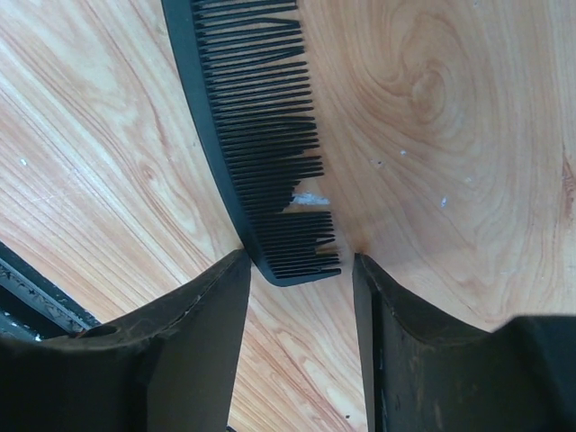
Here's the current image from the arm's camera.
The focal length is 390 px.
Prompt: What's the spacing between the jaw tips and the black comb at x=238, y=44?
A. 5.7 centimetres
B. 8.0 centimetres
Response: B

